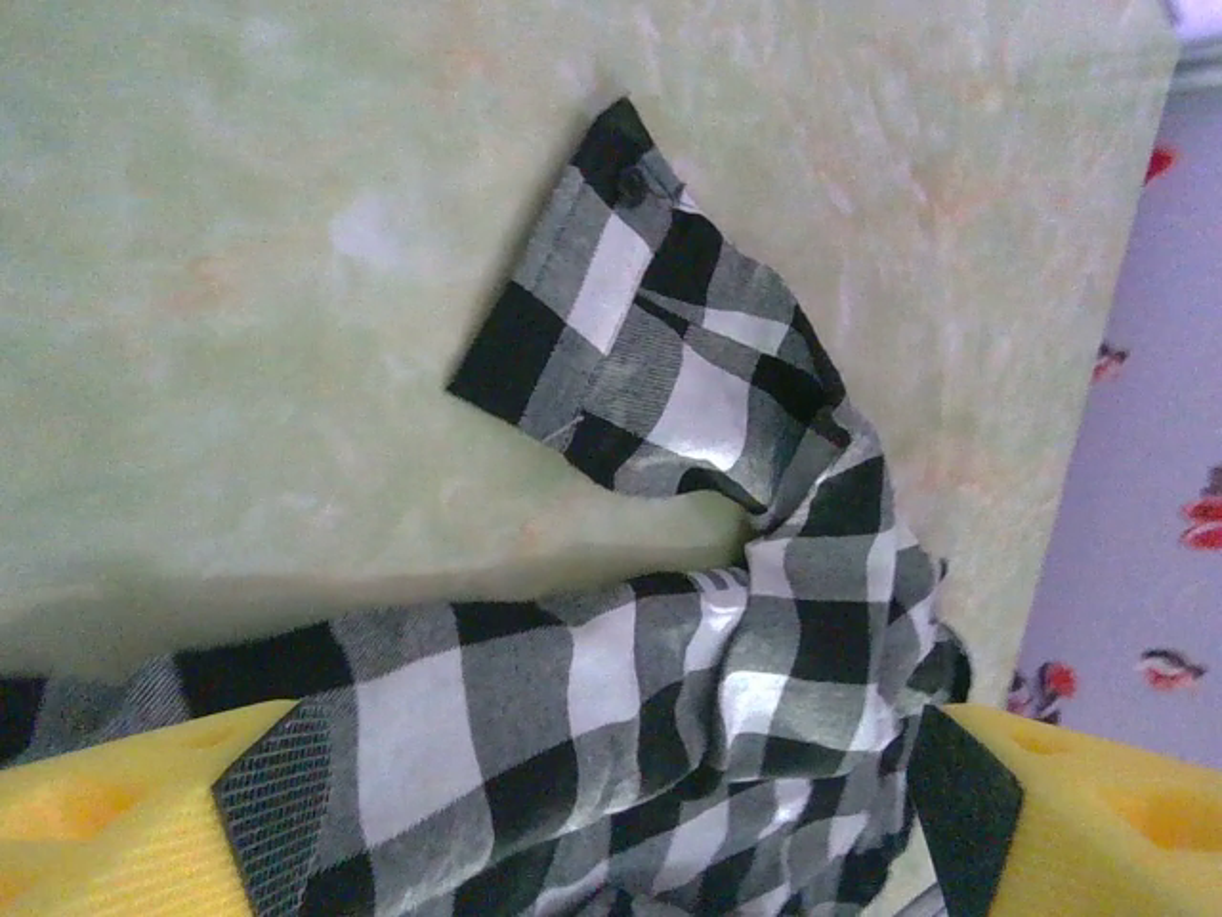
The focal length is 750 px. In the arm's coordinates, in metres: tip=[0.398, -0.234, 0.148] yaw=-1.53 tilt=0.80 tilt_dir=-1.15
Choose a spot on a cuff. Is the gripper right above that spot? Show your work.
Cuff: pixel (579, 289)
Going straight down, the gripper lands at: (264, 483)
Offset right in the image ≈ 0.095 m
Offset up in the image ≈ 0.047 m
Image right, in the arm's axes = (cos(yaw), sin(yaw)) = (cos(-1.53), sin(-1.53)) = (0.041, -0.999)
Image up, in the arm's axes = (-sin(yaw), cos(yaw)) = (0.999, 0.041)
Move = offset right · image right + offset up · image up = 0.095 · (0.041, -0.999) + 0.047 · (0.999, 0.041) = (0.051, -0.093) m
Goal = tip + move = (0.398, -0.234) + (0.051, -0.093) = (0.449, -0.327) m
Length of the move = √(0.051² + (-0.093)²) = 0.106 m
Lined up (within 0.02 m)? 0.106 ≥ 0.02, so no
